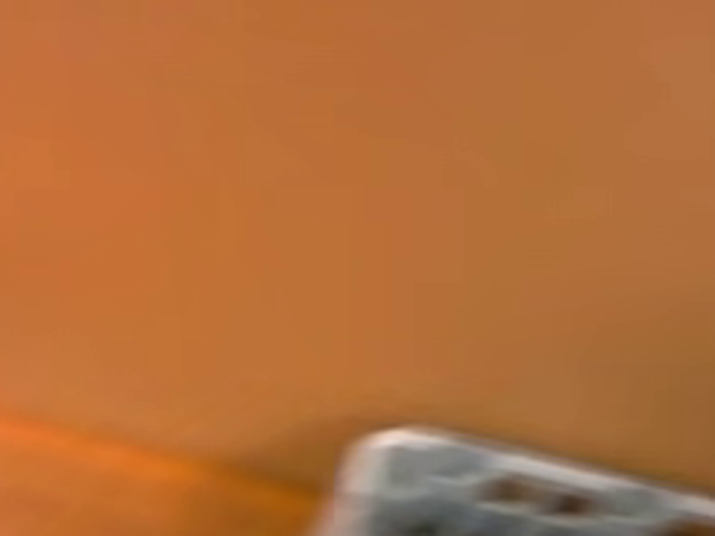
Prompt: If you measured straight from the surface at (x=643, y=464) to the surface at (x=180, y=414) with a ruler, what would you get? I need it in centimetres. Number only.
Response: 24.8

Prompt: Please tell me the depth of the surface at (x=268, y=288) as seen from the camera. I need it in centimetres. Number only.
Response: 43.6

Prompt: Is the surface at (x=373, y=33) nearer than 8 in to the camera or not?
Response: no

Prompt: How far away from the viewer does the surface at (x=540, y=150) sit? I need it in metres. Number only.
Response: 0.365

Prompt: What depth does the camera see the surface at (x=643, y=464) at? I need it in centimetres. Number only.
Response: 49.3

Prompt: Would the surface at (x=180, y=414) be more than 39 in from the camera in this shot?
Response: no

